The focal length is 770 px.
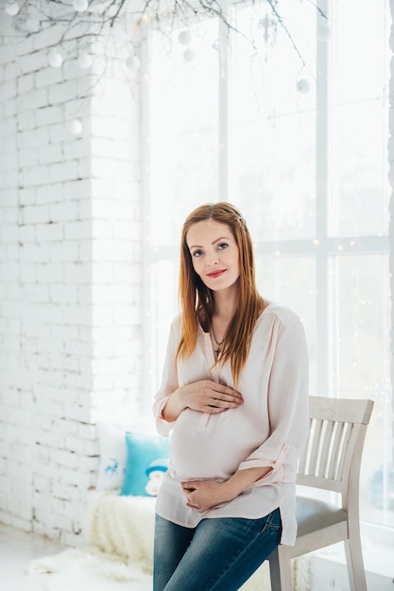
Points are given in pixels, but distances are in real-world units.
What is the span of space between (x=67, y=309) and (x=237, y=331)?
1.93 meters

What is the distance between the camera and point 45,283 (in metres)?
3.89

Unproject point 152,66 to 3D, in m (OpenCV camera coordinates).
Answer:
(-0.22, -1.15, 3.83)

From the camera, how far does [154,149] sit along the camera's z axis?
3857 millimetres

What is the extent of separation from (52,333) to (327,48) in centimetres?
190

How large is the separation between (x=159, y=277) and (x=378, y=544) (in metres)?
1.65

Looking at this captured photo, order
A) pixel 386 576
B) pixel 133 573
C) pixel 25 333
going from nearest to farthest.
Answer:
pixel 386 576 → pixel 133 573 → pixel 25 333

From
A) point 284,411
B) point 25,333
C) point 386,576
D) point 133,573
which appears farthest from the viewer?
point 25,333

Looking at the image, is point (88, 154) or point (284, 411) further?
point (88, 154)

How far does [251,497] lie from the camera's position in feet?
6.30

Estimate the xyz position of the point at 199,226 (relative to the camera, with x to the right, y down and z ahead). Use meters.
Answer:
(0.01, -0.19, 2.10)

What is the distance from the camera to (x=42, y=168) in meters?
3.88

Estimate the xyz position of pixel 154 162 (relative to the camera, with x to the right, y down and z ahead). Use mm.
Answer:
(-214, -668, 3855)

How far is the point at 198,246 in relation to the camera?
2105mm

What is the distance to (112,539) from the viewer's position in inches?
139

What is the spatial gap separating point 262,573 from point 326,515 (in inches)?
26.2

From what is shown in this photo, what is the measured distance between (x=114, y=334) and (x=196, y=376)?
5.55 feet

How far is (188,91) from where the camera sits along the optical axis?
12.1ft

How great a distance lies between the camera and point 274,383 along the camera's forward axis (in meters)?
1.96

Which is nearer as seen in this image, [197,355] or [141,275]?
[197,355]

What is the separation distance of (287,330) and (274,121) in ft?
5.17

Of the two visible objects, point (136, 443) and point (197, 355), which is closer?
point (197, 355)

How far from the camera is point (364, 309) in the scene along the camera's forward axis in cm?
299
